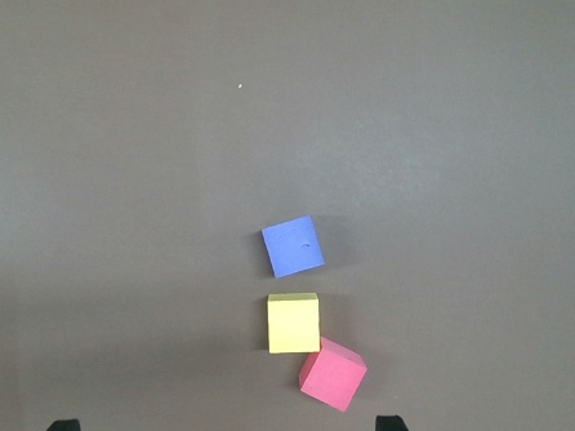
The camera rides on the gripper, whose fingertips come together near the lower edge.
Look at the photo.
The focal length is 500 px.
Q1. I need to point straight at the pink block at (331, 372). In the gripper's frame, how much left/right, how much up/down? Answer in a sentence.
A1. You'd move 10 centimetres to the right and 14 centimetres down.

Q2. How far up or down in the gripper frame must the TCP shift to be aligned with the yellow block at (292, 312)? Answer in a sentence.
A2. Move the gripper 7 centimetres down.

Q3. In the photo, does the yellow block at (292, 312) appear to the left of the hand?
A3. No.

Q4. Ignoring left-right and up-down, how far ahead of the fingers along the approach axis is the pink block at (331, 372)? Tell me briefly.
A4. Approximately 41 centimetres.

